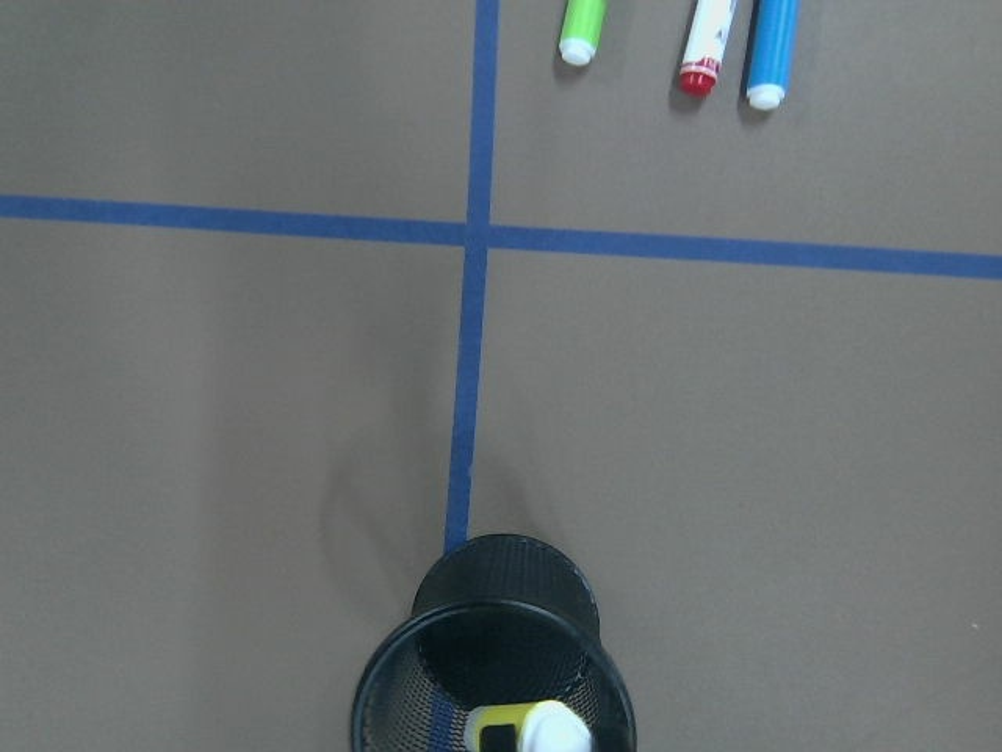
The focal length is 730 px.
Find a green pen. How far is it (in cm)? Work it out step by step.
Pixel: (586, 27)
Edge pixels: (562, 27), (600, 35)
Span in the image = √((600 − 562)² + (35 − 27)²) = 39 px
Actual span ≈ 1.6 cm
Distance = focal length × actual span / span in the image = 730 × 1.6 / 39 = 29.9 cm
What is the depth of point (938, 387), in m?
0.308
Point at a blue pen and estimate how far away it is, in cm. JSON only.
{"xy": [780, 43], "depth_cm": 29.4}
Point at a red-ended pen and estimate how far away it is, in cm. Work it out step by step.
Pixel: (705, 43)
Edge pixels: (688, 41), (724, 50)
Span in the image = √((724 − 688)² + (50 − 41)²) = 37 px
Actual span ≈ 1.5 cm
Distance = focal length × actual span / span in the image = 730 × 1.5 / 37 = 29.6 cm
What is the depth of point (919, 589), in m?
0.311
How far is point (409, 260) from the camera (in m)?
0.317
